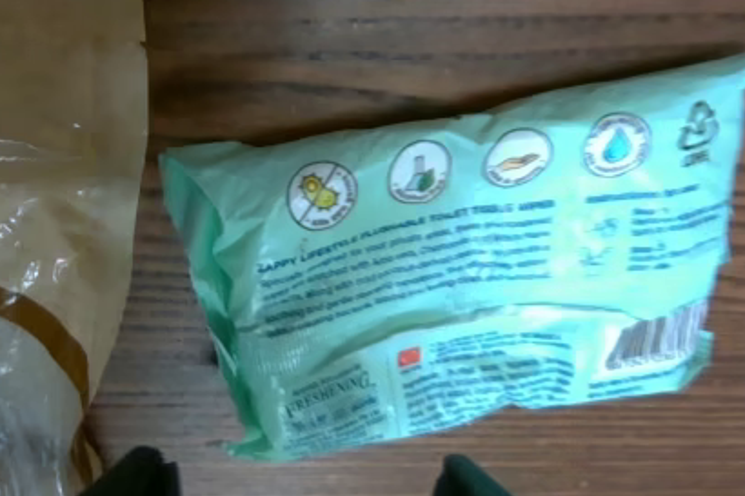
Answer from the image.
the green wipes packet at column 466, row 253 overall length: 11 cm
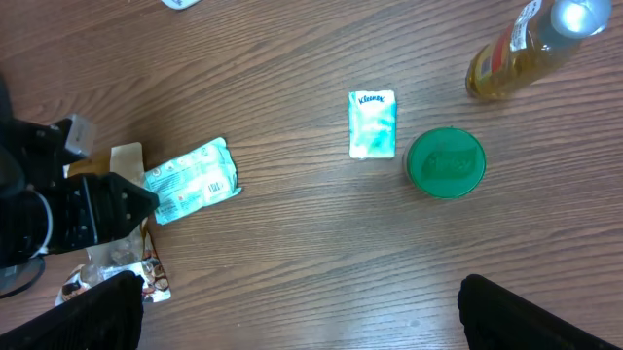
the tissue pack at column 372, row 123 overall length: 7 cm
